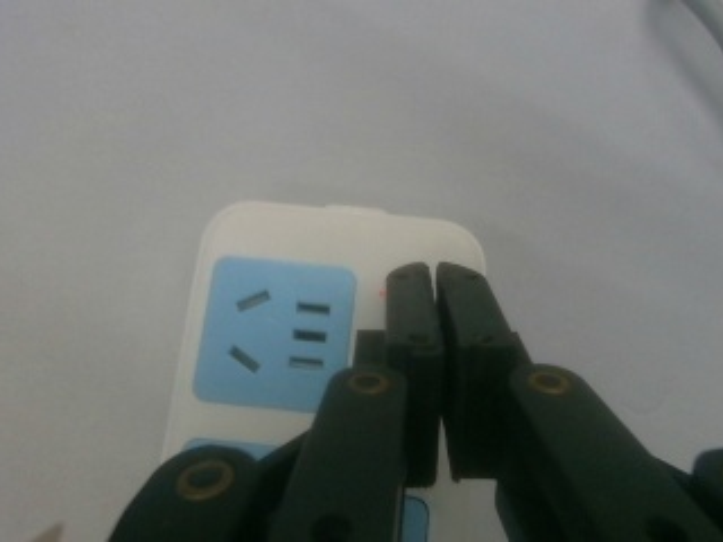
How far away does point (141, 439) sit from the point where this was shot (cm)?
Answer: Depth: 14 centimeters.
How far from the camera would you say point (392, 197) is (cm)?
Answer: It's 15 centimeters away.
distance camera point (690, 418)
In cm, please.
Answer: Estimated at 14 centimeters.
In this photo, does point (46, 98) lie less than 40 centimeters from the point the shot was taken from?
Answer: yes
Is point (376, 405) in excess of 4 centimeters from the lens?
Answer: yes
